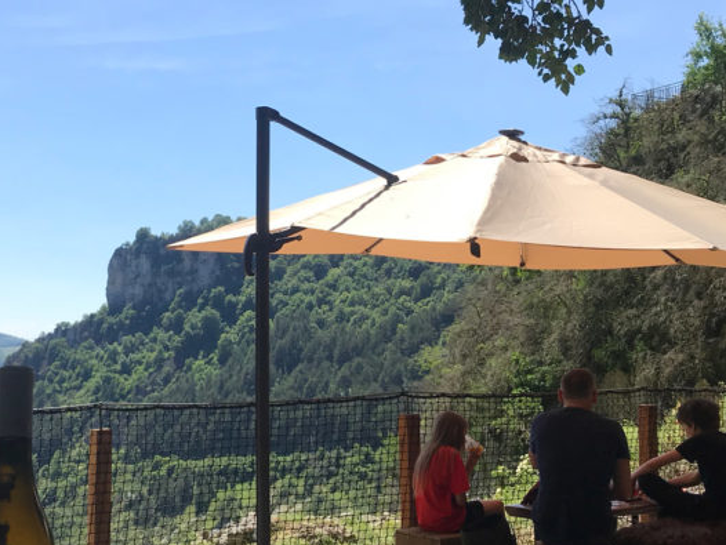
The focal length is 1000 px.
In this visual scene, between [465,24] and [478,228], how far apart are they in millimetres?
3643

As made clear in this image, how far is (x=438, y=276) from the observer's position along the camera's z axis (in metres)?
54.5

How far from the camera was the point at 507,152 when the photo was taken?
5.03 meters

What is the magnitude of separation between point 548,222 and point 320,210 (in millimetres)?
1138

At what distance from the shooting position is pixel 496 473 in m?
13.1

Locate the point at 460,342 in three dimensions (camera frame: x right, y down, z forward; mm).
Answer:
(2792, 2046, 29529)

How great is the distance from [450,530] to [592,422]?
91cm

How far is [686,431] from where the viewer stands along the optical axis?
5791 millimetres

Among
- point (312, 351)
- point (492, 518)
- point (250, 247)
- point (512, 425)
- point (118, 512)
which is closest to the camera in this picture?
point (250, 247)

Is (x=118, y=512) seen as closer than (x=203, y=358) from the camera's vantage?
Yes

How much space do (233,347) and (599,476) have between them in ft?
178

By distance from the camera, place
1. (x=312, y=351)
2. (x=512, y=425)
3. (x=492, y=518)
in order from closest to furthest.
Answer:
(x=492, y=518), (x=512, y=425), (x=312, y=351)

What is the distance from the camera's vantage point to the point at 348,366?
50.4 metres

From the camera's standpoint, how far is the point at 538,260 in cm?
679

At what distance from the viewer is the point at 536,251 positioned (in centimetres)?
666

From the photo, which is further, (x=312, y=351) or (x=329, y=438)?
(x=312, y=351)

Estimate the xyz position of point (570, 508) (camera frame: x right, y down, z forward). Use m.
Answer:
(1.01, 1.16, 5.03)

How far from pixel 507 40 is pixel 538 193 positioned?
314cm

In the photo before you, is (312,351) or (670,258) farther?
(312,351)

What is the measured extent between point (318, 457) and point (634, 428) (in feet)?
34.3

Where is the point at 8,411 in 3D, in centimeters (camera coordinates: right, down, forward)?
(-34, 13, 94)

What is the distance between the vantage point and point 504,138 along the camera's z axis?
5416 mm

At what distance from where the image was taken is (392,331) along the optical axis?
169ft
